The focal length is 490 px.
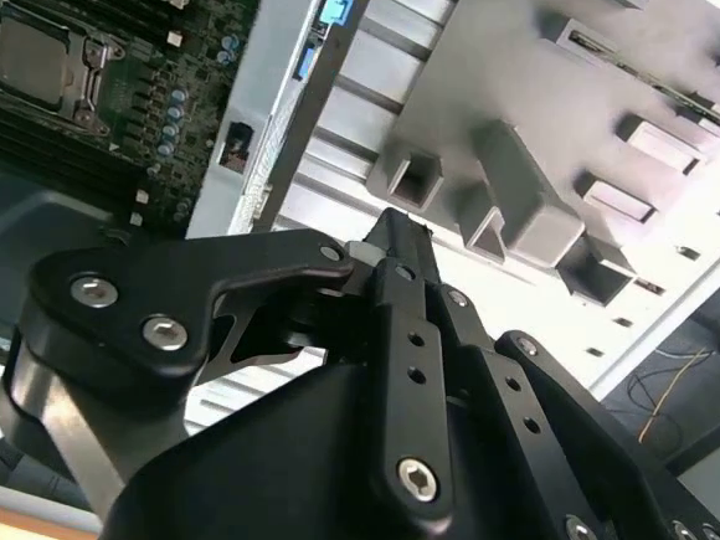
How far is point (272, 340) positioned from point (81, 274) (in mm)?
46

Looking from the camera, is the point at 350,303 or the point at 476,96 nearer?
the point at 350,303

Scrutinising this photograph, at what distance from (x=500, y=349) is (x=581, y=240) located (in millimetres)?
299

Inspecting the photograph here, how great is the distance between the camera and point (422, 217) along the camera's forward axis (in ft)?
1.246

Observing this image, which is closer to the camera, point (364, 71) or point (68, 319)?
point (68, 319)

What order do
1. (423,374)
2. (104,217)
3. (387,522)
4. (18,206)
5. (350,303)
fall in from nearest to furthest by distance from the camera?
(387,522) → (423,374) → (350,303) → (18,206) → (104,217)

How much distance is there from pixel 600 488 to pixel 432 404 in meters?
0.044

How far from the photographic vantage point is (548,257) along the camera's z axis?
0.235 m

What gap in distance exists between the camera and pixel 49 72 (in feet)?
1.035

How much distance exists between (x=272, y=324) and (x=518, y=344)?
60 millimetres

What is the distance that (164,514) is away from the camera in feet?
0.179

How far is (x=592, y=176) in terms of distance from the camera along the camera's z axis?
0.348 m

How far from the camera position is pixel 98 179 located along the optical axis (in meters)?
0.361

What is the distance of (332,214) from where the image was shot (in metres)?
0.389

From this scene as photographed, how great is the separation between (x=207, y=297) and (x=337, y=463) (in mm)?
36

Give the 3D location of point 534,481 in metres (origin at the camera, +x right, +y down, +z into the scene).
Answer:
(0.026, 0.032, 0.073)

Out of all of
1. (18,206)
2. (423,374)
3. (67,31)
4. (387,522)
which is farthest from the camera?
(18,206)

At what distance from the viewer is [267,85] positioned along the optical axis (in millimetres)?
174

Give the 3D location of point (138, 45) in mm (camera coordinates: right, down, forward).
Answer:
(-141, -143, 309)

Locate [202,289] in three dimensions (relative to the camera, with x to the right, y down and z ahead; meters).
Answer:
(-0.028, 0.003, 0.087)

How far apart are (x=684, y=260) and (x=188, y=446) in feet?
1.446

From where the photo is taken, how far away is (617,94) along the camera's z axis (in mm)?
322

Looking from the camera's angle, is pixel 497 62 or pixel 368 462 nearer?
pixel 368 462
